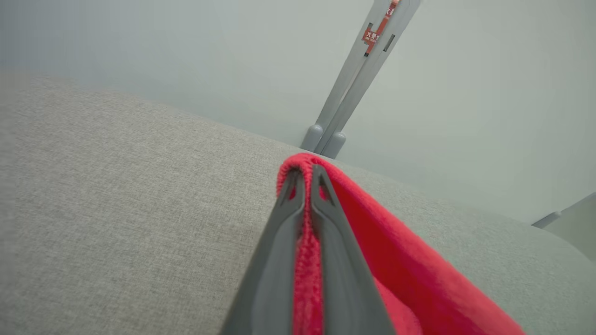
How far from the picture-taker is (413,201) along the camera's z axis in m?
0.32

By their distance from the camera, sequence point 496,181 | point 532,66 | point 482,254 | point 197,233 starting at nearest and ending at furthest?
point 197,233 < point 482,254 < point 532,66 < point 496,181

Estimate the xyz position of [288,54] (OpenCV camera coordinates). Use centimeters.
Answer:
(-2.2, -23.1, 49.4)

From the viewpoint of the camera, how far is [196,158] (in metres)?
0.23

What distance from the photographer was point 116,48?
500 mm

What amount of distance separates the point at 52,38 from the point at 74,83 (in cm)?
42.3

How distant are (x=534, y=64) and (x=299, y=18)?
1.711 ft

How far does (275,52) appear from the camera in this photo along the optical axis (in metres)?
0.49

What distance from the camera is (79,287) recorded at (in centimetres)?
12.9

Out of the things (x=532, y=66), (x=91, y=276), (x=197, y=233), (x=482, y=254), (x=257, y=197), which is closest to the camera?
(x=91, y=276)

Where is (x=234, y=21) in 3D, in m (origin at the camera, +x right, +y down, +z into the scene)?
(-0.130, -0.282, 0.456)

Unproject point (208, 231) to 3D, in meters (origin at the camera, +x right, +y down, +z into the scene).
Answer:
(-0.072, 0.058, 0.180)

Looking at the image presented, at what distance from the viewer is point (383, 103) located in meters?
0.56

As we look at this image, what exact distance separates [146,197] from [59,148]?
9.4 centimetres

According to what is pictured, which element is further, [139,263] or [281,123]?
[281,123]

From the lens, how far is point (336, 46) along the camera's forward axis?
1.565 feet

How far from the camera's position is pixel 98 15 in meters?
0.46

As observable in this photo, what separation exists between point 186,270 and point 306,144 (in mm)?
509

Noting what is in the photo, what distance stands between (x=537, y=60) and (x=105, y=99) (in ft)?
2.57

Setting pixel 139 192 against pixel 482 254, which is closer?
pixel 139 192

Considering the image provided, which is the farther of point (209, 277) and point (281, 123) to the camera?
point (281, 123)

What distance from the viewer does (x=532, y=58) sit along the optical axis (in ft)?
1.52
